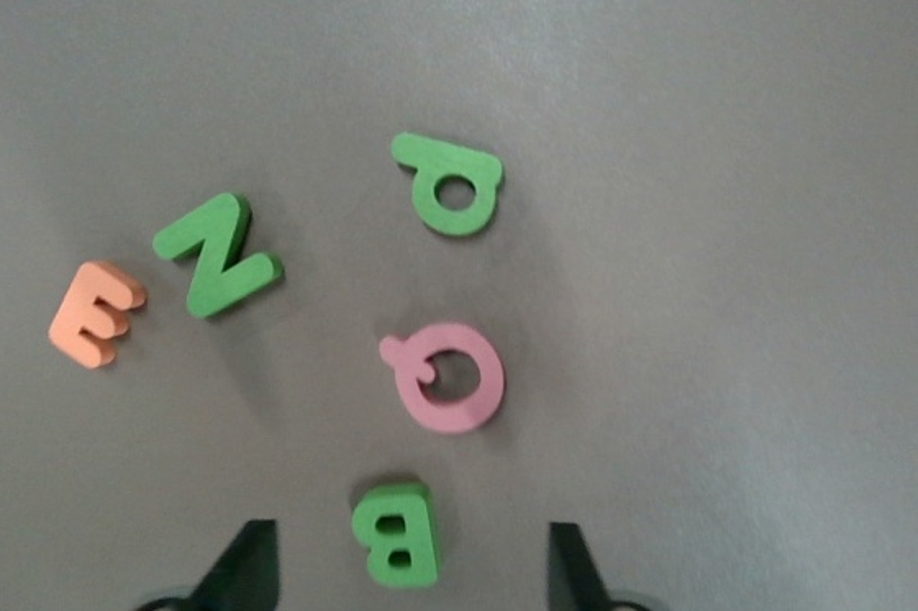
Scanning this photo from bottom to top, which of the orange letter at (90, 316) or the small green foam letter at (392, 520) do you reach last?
the orange letter
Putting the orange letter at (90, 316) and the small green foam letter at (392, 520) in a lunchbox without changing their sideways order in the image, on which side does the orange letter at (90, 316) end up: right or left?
left
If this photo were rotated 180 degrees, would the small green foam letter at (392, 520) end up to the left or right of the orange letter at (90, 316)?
left
